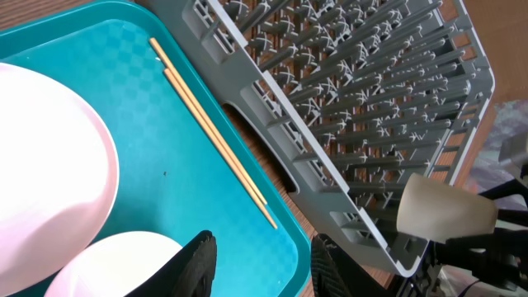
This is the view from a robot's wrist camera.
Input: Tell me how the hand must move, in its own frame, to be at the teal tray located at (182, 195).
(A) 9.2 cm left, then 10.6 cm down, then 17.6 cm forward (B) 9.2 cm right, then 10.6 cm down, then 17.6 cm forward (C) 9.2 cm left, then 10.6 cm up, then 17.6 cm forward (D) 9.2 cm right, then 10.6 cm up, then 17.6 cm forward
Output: A
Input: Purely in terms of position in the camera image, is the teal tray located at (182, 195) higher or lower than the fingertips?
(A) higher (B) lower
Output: A
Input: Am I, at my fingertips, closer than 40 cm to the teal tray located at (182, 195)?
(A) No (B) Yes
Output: B
